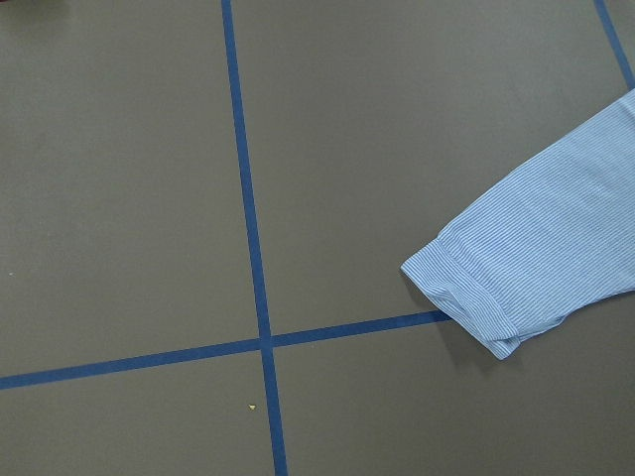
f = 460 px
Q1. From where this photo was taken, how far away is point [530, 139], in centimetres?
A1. I'd estimate 45.0 centimetres.

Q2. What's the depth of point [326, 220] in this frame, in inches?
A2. I'd say 16.8 inches.

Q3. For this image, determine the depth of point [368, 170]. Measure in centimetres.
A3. Estimated at 44.0 centimetres.

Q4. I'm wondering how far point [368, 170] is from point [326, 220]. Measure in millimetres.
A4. roughly 65 millimetres

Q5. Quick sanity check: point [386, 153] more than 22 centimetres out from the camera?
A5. yes

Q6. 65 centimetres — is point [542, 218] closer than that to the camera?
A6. yes

